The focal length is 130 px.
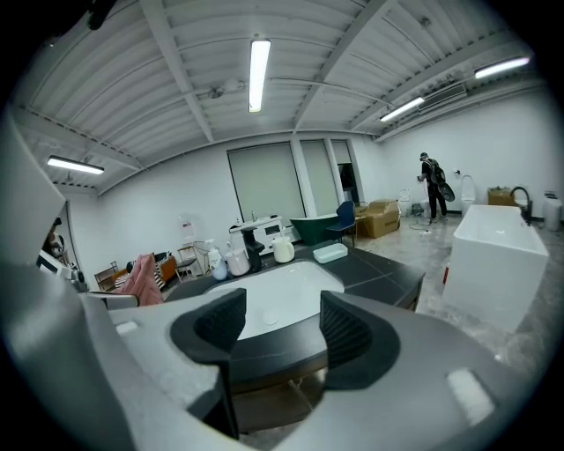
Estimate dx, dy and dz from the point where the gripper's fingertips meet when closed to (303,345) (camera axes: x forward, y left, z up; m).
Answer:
(0.076, -0.043, -0.158)

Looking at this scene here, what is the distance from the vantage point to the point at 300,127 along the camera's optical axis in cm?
283.4

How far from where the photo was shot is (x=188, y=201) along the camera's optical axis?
2547mm

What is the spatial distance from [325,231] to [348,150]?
296.4 centimetres

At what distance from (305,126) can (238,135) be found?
5.430 feet

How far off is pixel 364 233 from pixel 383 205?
724 millimetres

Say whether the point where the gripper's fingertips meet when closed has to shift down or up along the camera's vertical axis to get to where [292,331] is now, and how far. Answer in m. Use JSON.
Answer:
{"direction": "down", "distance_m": 0.157}

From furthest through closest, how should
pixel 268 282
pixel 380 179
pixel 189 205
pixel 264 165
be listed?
pixel 380 179 > pixel 264 165 > pixel 189 205 > pixel 268 282

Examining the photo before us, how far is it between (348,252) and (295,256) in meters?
0.226

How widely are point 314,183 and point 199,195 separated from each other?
2.783 metres

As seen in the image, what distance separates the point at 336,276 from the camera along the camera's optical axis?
0.369 metres

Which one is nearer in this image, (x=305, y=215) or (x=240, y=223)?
(x=240, y=223)

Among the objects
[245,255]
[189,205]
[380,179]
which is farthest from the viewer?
[380,179]

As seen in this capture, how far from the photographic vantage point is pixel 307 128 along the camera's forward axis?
2879mm

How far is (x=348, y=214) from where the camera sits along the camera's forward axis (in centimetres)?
219.2

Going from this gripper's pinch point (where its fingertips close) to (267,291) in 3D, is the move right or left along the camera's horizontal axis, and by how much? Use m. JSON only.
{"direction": "left", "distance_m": 0.041}

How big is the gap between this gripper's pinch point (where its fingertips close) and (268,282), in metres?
0.360

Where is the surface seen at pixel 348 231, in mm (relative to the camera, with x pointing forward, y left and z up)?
(2884, -1511, -146)

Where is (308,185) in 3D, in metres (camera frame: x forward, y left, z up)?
(3.190, -0.640, 0.983)

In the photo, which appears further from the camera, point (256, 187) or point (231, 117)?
point (256, 187)

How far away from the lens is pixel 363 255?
1.414ft

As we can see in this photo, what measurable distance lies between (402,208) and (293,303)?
452.9 cm

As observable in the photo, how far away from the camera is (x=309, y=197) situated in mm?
3212

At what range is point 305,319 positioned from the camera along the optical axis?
0.794 feet

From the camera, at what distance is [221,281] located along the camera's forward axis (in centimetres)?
49.3

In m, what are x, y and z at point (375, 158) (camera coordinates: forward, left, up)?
(3.623, -3.087, 2.229)
